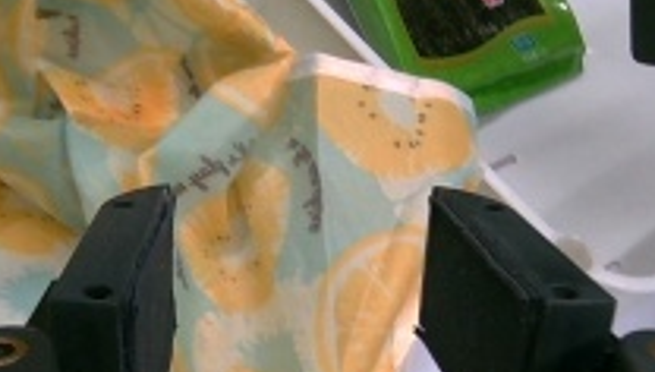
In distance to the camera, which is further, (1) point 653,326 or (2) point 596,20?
(2) point 596,20

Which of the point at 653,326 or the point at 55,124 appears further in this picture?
the point at 653,326

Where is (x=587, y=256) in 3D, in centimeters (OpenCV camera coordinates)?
(7.6, 2.1, 21.0)

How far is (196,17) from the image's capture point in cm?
18.1

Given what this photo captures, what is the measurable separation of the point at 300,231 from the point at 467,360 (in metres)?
0.082

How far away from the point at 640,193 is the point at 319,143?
0.174 meters

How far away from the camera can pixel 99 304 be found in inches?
2.32

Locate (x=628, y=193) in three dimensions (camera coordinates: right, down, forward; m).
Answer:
(0.122, 0.004, 0.294)

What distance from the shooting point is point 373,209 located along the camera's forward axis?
175 mm

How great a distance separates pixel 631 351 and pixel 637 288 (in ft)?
0.470

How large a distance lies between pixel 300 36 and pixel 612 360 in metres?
0.207

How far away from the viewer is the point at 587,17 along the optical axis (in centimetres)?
37.9

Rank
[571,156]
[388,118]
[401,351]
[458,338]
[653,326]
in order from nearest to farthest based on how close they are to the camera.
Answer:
[458,338] < [401,351] < [388,118] < [653,326] < [571,156]

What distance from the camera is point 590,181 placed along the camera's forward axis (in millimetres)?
291

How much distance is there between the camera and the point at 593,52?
358 mm

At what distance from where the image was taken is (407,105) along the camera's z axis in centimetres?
19.5

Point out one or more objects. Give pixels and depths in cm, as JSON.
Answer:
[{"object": "bag", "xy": [297, 256], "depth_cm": 16.8}]

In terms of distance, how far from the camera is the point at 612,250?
10.57 inches
